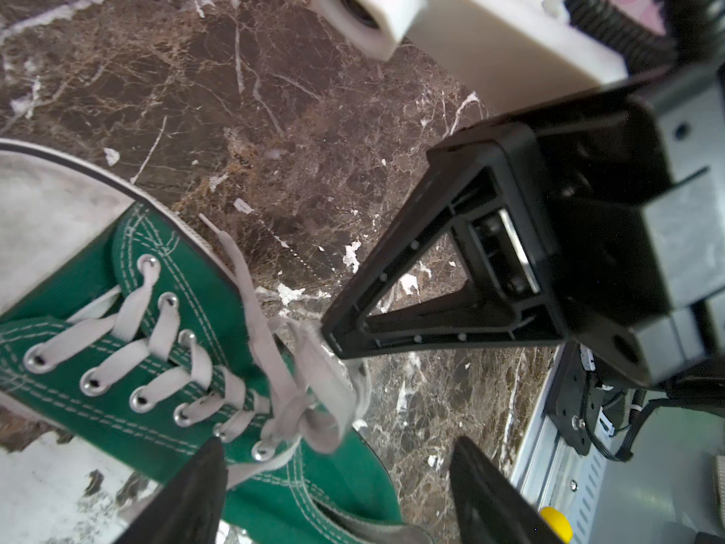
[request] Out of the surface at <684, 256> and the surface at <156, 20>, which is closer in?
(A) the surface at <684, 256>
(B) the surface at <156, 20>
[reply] A
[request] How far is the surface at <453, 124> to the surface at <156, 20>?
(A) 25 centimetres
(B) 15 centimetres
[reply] A
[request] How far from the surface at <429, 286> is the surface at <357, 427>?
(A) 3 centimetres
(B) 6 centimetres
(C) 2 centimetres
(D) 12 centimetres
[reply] D
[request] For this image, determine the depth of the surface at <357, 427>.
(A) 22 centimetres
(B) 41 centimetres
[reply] A
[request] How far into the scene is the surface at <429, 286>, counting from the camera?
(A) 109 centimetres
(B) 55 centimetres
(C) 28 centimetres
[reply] C
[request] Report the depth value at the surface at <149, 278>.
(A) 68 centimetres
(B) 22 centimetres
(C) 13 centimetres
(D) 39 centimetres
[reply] C
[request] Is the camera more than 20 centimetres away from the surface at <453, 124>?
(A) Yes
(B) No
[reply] A
